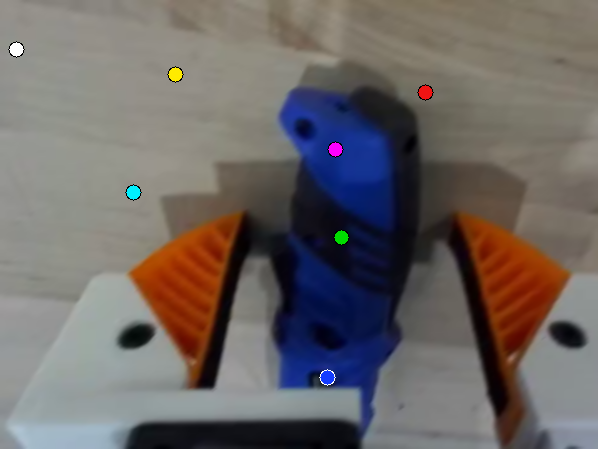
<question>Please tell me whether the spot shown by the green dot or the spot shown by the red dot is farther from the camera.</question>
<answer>the spot shown by the red dot</answer>
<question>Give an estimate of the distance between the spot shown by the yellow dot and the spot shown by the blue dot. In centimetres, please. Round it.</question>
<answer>13cm</answer>
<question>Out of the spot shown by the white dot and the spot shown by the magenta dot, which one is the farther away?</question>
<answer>the spot shown by the white dot</answer>
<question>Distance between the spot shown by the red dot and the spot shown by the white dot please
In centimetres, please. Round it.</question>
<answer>15cm</answer>
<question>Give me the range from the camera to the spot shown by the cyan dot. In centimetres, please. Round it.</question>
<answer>20cm</answer>
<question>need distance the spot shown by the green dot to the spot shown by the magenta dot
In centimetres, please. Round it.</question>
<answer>3cm</answer>
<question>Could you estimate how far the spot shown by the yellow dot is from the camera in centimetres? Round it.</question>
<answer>17cm</answer>
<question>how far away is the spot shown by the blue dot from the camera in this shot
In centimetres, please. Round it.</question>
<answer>18cm</answer>
